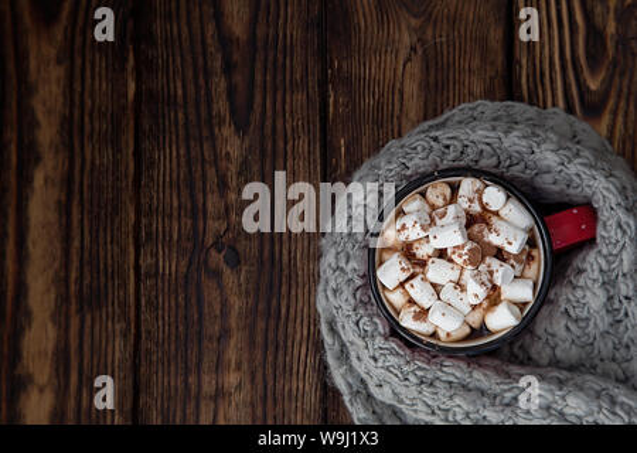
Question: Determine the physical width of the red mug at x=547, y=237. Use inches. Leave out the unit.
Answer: 3.4

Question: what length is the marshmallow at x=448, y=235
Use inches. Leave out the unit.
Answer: 0.7

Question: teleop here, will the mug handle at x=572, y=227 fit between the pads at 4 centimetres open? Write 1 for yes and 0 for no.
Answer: 1

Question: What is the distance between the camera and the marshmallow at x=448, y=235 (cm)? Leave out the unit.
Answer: 42.5

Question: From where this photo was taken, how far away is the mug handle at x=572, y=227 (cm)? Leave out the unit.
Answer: 44.3

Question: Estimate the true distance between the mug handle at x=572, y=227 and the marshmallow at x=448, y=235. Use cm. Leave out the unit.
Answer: 6.7

